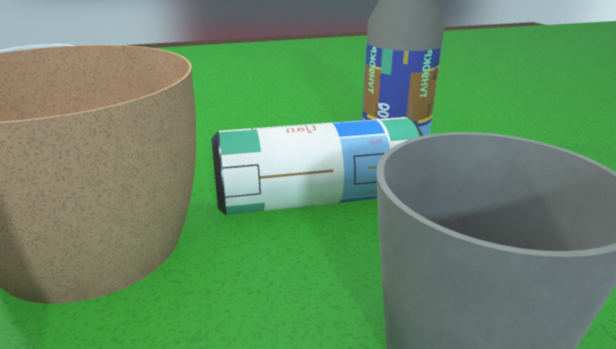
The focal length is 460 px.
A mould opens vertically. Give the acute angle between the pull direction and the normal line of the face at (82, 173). 88 degrees
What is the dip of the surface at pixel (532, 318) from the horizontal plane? 83 degrees
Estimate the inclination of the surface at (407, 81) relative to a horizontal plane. 90 degrees
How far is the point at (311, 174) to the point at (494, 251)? 158 mm
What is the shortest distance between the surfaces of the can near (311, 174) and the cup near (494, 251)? 73 mm
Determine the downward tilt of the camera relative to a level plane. 27 degrees
